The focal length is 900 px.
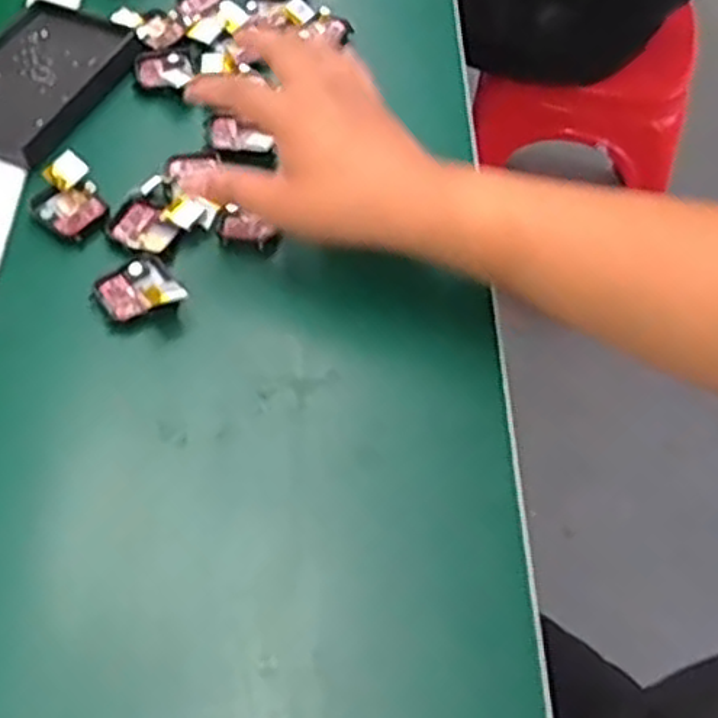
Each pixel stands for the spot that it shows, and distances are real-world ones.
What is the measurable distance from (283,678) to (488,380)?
188 mm

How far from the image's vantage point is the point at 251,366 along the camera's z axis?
1.674ft

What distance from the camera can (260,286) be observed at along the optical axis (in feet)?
1.79

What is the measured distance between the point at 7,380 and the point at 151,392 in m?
0.08

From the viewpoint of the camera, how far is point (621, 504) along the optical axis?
1.28m

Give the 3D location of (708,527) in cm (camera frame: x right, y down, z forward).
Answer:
(46.8, 21.8, 125.3)

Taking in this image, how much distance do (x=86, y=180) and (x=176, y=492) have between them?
220mm

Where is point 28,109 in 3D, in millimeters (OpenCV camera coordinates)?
(-223, -169, 590)

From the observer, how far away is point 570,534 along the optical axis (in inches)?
51.21

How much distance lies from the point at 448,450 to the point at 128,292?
20.2 centimetres

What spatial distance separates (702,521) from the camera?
49.45 inches

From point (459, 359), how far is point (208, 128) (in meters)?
0.24

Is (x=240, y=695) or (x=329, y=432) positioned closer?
(x=240, y=695)

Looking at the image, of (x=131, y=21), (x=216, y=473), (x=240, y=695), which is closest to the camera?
(x=240, y=695)

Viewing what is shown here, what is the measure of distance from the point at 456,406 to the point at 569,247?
106 mm

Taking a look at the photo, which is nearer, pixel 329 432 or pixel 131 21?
pixel 329 432

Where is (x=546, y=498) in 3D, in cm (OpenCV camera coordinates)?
(26.0, 18.7, 129.7)

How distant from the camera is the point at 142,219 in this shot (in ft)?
1.81

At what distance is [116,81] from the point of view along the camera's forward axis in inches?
24.50

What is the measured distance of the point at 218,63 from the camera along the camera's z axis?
2.038 ft

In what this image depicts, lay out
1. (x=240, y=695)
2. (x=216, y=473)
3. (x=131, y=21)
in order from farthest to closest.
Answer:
(x=131, y=21) → (x=216, y=473) → (x=240, y=695)

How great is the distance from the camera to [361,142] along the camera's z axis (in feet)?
1.61
